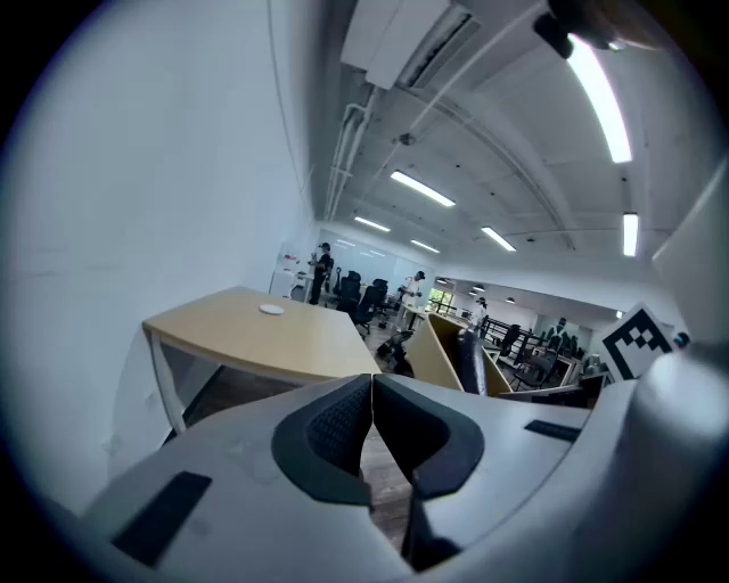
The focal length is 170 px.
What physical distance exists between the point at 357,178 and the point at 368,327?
3683 mm

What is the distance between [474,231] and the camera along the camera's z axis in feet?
14.880

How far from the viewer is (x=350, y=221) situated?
509.3 centimetres

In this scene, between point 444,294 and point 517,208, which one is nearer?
point 517,208

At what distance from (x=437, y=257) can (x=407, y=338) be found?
4.389 meters

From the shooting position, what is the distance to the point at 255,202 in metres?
1.094

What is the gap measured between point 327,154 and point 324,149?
11.6 centimetres

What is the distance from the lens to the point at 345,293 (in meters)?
2.826

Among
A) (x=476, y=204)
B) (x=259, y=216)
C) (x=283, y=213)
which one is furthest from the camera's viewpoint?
(x=476, y=204)

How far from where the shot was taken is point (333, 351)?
2.478ft

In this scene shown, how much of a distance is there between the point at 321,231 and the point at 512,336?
229.78 inches

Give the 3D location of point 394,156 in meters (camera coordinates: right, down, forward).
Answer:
(0.551, -2.585, 2.774)

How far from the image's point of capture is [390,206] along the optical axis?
5.088 metres

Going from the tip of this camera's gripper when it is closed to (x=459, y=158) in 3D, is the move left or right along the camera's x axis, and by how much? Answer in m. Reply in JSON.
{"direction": "right", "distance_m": 1.573}

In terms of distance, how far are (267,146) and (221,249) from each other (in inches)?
30.48

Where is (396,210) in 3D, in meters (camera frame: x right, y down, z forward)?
(0.989, -2.593, 5.130)

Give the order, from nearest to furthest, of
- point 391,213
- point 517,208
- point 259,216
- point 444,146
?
1. point 259,216
2. point 444,146
3. point 517,208
4. point 391,213

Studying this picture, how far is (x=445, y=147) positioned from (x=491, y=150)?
805 millimetres

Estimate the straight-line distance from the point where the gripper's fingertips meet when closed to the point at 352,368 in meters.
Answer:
0.600

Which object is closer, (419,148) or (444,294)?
(419,148)

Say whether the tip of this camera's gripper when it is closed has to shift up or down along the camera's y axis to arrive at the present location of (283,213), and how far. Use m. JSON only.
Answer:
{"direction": "up", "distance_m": 1.000}

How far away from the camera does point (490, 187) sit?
2583 millimetres

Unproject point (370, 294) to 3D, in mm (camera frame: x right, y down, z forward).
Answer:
(90, 58, 3151)

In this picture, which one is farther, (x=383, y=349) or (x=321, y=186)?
(x=321, y=186)

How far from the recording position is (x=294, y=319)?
3.252ft

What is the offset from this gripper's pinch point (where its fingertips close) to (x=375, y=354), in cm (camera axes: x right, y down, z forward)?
(13.3, 89.9, 236.6)

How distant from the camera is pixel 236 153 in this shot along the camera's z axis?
2.053 feet
